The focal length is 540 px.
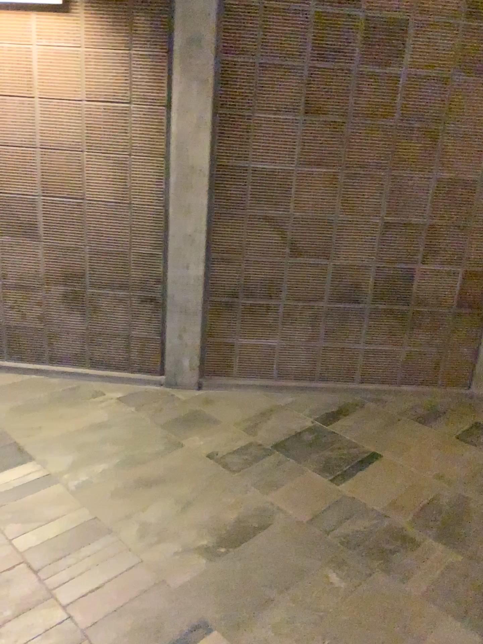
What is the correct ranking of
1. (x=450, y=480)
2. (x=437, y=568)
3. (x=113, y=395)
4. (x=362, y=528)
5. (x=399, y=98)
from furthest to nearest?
1. (x=113, y=395)
2. (x=399, y=98)
3. (x=450, y=480)
4. (x=362, y=528)
5. (x=437, y=568)

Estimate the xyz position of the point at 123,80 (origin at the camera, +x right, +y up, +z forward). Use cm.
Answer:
(-60, 121, 276)

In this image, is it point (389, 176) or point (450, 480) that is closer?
point (450, 480)

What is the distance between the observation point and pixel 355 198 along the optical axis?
295 cm

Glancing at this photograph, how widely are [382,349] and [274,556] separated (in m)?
1.63

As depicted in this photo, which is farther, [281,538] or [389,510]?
[389,510]

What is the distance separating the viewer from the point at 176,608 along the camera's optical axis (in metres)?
1.68

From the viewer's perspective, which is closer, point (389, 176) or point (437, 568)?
point (437, 568)

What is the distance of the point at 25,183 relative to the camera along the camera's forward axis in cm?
295

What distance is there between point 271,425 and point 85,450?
97 centimetres

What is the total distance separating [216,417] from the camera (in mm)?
2906

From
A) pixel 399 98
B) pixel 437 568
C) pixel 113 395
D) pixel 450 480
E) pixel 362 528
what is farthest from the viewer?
pixel 113 395

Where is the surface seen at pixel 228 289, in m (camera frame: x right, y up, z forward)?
(-0.07, 0.15, 3.07)

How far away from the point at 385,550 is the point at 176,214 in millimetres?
1913

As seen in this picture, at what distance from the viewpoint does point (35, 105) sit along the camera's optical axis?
283 centimetres

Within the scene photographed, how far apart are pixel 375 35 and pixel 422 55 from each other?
271mm

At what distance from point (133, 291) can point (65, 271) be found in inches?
16.1

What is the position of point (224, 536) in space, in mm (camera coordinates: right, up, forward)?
(-63, -831, 2014)

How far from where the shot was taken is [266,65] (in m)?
2.73

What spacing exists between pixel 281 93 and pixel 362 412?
5.92 ft

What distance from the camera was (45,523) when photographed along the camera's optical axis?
79.2 inches

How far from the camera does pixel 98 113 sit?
282 centimetres

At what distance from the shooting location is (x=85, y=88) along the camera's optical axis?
2.79 m
